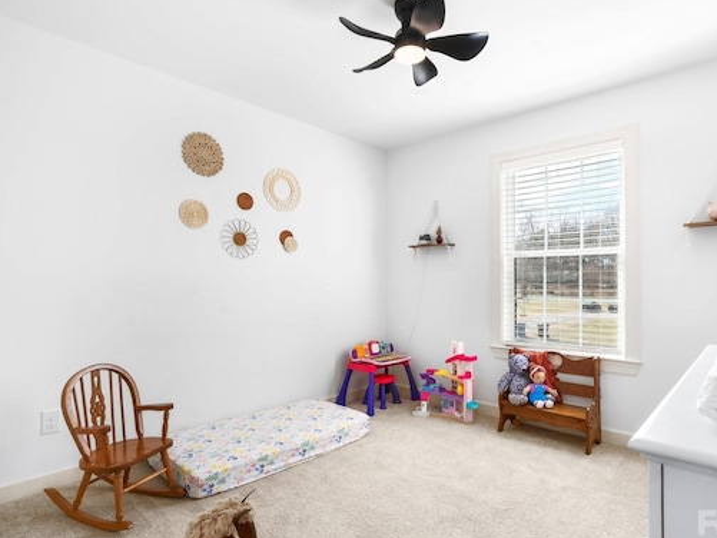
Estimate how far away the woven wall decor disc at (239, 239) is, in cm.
327.9
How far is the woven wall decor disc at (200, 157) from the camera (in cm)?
304.8
